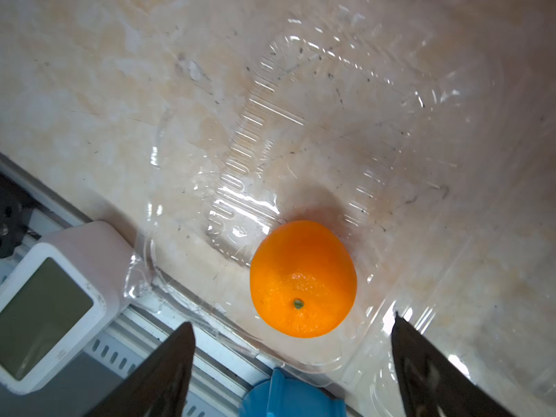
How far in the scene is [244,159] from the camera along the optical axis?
188mm

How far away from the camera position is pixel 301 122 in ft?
0.572

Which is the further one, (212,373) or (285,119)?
(212,373)

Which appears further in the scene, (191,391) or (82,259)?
(191,391)

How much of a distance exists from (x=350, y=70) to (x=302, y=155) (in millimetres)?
64

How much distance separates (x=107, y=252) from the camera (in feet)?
0.673

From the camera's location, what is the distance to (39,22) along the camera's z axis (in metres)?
0.190

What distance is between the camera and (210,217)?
0.206 metres

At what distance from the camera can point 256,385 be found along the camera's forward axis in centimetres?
24.0

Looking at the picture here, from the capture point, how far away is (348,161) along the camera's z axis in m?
0.175

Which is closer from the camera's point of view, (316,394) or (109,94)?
(109,94)

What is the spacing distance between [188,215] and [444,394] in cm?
19.6

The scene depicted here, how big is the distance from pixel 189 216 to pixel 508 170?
0.818ft

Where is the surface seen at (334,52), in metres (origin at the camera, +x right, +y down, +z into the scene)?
(0.040, -0.101, 0.160)

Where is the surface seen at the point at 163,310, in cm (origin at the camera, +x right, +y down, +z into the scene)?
(-11.2, 9.4, 23.8)

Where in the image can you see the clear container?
(254,115)

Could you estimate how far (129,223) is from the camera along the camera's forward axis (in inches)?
8.70

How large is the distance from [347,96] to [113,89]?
185mm
